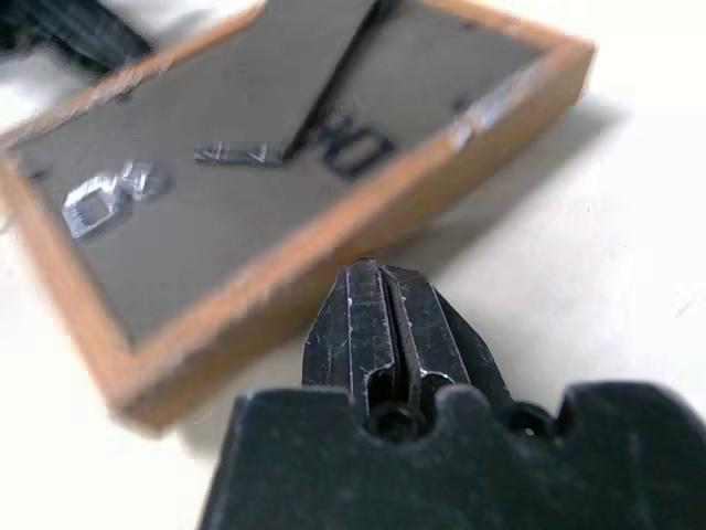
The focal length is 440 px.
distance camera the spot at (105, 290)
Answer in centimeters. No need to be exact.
11
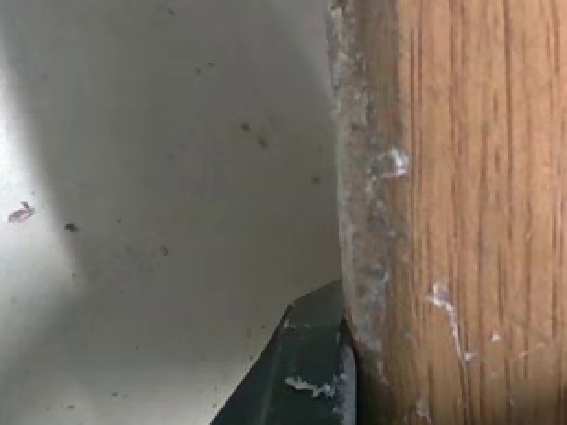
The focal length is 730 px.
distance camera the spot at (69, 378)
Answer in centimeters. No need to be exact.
10
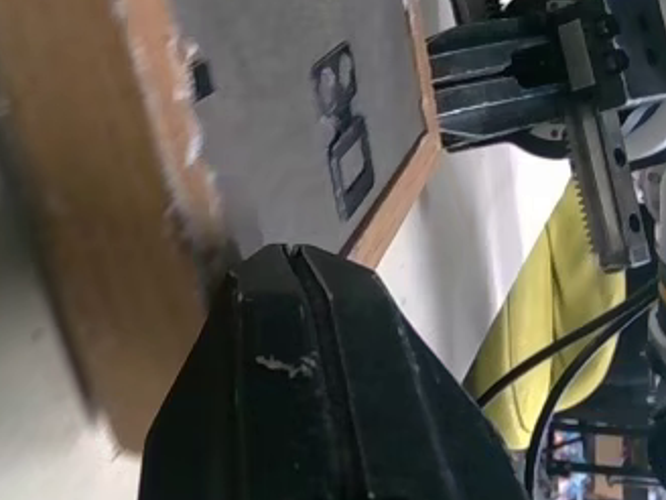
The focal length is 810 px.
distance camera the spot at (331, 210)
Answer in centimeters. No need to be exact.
15
